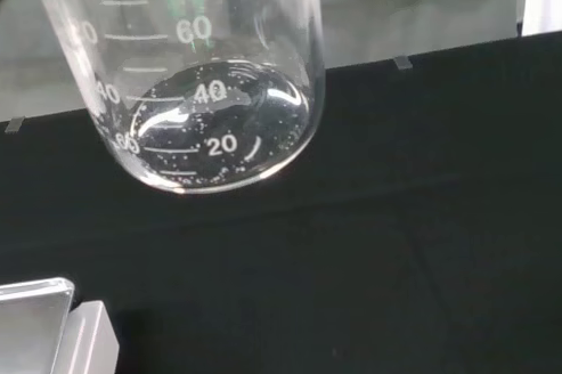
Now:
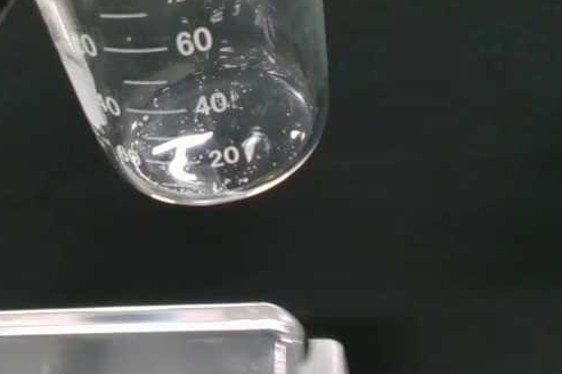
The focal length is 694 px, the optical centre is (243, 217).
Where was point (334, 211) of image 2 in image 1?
[126, 254]
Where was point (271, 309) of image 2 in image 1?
[62, 281]
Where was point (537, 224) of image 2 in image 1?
[240, 250]
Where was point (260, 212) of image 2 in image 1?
[80, 259]
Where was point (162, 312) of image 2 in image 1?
[3, 291]
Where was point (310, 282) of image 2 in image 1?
[107, 293]
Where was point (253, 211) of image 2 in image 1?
[76, 259]
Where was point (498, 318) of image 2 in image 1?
[209, 298]
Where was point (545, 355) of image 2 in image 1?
[230, 312]
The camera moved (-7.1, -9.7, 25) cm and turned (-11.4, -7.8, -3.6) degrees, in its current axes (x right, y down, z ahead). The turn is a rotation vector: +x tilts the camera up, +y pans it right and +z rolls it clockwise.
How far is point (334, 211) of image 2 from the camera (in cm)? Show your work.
Same point in image 1: (126, 254)
Lens distortion: small
With the camera's turn undone = (126, 254) rotated by (11.4, 7.8, 3.6) degrees = (223, 111)
Shift in x = 223 - 334 = -111 px
Pixels from centre = 223 - 243 = -20 px
Depth = (focal length · move right - pixels from centre · move ahead) / shift = (694 · (-7.1) - (-20) · 25) / (-111) = (-4927.4 - (-500)) / (-111) = -4427.4 / (-111) = 39.9 cm
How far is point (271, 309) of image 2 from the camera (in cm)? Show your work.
Same point in image 1: (62, 281)
Lens distortion: small
With the camera's turn undone = (62, 281) rotated by (11.4, 7.8, 3.6) degrees = (161, 134)
Shift in y = 134 - 309 = -175 px
Pixels from centre = 134 - 217 = -83 px
Depth = (focal length · move down - pixels from centre · move ahead) / shift = (694 · (-9.7) - (-83) · 25) / (-175) = (-6731.8 - (-2075)) / (-175) = -4656.8 / (-175) = 26.6 cm
